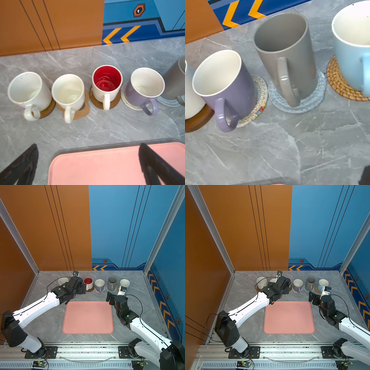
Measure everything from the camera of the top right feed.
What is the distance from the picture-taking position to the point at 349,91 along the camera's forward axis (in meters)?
0.313

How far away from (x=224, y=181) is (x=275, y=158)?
84 millimetres

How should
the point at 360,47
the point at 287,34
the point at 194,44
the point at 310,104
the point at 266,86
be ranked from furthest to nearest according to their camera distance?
1. the point at 194,44
2. the point at 266,86
3. the point at 310,104
4. the point at 287,34
5. the point at 360,47

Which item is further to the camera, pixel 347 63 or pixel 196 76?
pixel 196 76

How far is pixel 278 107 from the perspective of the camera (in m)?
0.335

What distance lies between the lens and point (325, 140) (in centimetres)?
29.1

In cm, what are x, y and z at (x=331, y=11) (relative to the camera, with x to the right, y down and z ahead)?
(12.6, -17.7, 43.3)

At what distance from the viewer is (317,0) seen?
470 mm

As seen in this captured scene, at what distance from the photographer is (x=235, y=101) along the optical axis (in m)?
0.298

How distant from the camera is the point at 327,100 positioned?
32.1 cm

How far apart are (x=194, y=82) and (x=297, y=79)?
16.4 centimetres

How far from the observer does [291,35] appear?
11.69 inches

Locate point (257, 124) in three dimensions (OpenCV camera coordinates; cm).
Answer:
(-3.6, 4.9, 33.9)

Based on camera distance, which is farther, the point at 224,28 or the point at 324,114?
the point at 224,28

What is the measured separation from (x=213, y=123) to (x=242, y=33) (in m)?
0.239

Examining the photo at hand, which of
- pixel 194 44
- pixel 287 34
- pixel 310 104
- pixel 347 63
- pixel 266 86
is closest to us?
pixel 347 63

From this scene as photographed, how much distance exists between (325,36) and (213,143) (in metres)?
0.294

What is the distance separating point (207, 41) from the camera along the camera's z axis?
519 mm

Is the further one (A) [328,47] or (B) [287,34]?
(A) [328,47]

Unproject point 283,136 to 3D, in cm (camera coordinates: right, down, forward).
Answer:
(0.8, 6.2, 31.2)

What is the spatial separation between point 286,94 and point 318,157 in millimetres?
99

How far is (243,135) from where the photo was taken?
1.095 ft

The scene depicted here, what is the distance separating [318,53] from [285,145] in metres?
0.181
